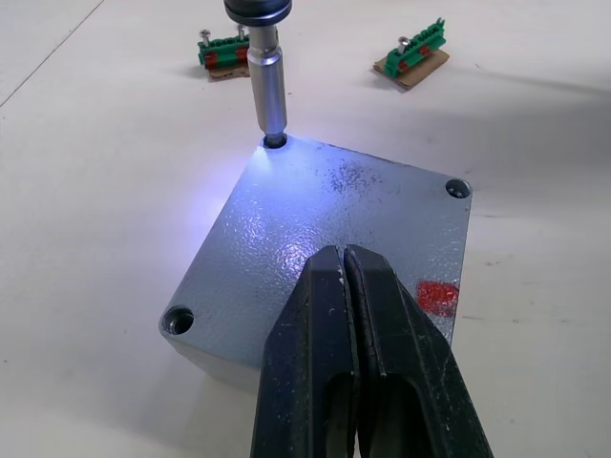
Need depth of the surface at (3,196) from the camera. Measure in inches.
7.0

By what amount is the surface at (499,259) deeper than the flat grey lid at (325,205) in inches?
2.1

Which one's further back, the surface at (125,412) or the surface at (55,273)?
surface at (55,273)

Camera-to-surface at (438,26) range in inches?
9.0

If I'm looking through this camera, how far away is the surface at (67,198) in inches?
7.1

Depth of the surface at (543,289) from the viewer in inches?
6.4

